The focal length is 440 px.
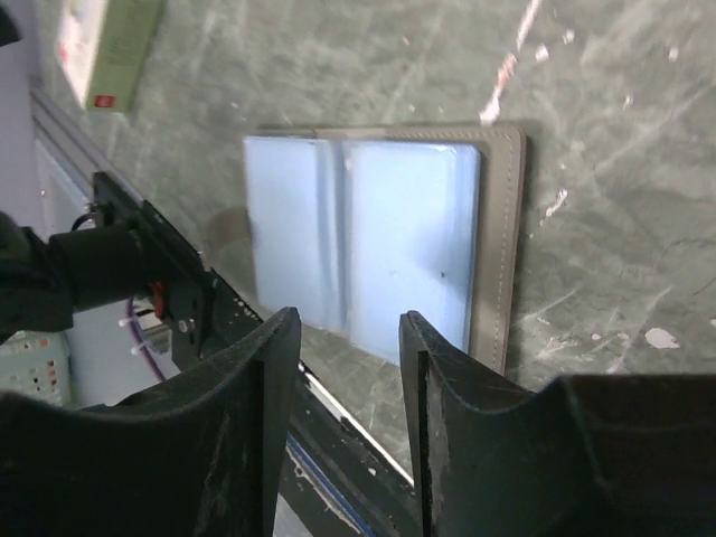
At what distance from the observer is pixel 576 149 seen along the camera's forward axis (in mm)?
138

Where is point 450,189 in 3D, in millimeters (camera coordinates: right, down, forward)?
(30, -27, 158)

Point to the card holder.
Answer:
(369,246)

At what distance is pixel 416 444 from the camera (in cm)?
10.3

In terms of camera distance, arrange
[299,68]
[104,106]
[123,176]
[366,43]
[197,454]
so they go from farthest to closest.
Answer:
1. [123,176]
2. [104,106]
3. [299,68]
4. [366,43]
5. [197,454]

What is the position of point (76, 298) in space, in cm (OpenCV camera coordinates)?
(-21.1, 2.4, 31.7)

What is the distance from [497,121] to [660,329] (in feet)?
0.279

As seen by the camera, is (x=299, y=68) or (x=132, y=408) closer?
(x=132, y=408)

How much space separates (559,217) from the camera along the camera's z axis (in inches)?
5.76

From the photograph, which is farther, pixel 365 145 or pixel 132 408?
pixel 365 145

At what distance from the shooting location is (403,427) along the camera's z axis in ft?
0.724

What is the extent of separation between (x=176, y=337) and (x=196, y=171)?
0.480 feet

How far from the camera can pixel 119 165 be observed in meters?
0.385

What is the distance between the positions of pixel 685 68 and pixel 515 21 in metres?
0.052

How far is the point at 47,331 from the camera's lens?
12.14 inches

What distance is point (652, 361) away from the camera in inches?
5.41

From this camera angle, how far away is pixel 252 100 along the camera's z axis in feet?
0.786

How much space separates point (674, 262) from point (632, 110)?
0.150 ft
